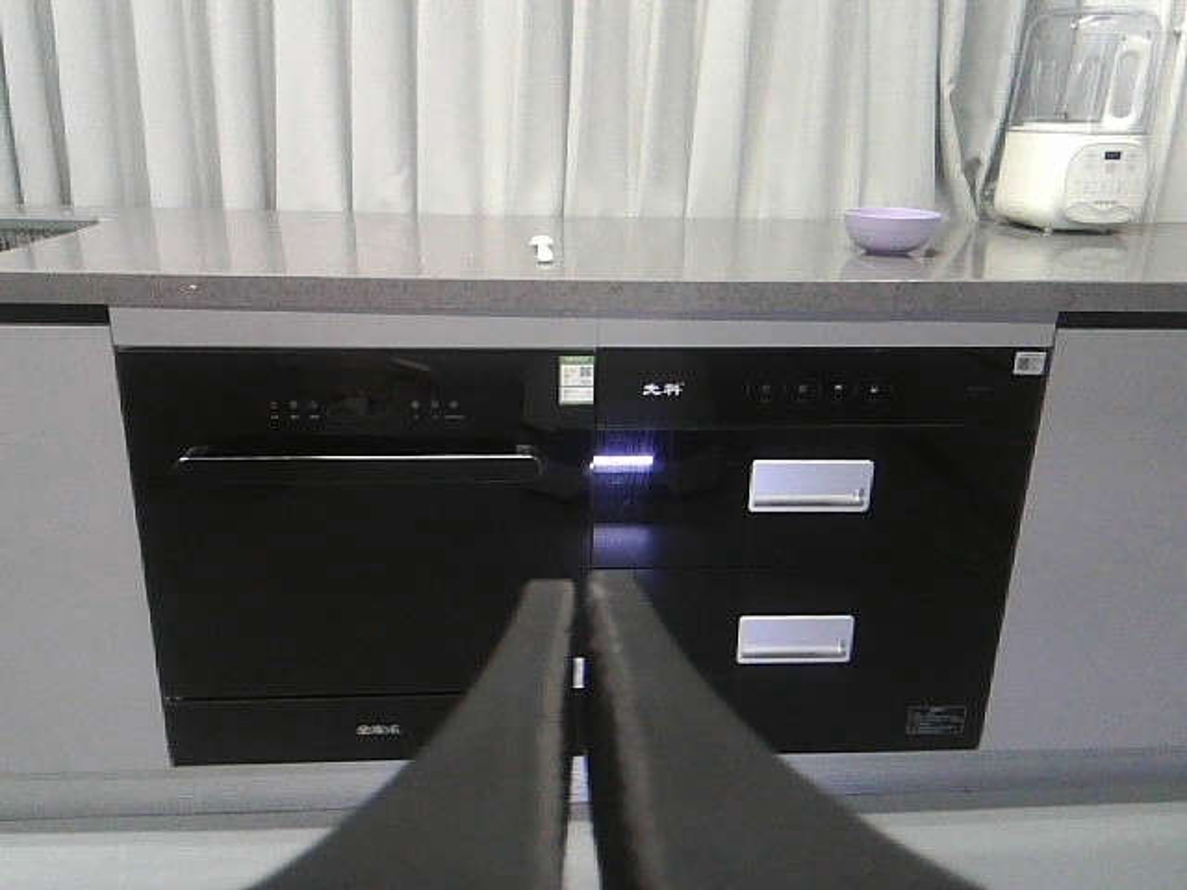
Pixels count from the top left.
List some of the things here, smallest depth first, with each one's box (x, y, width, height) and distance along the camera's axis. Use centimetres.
1. small white object: [1013, 350, 33, 26], 118.4 cm
2. black built-in oven: [119, 349, 475, 415], 120.3 cm
3. black built-in oven: [592, 347, 454, 404], 125.1 cm
4. purple bowl: [844, 206, 98, 48], 127.2 cm
5. white blender: [994, 7, 167, 223], 150.3 cm

